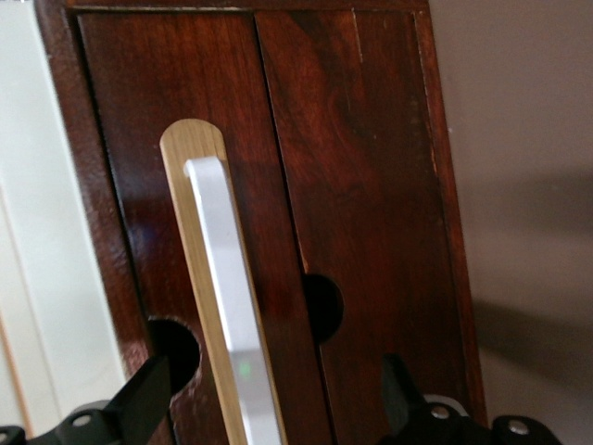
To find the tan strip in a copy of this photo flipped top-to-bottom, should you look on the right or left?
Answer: left
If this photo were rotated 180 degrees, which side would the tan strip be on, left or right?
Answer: right
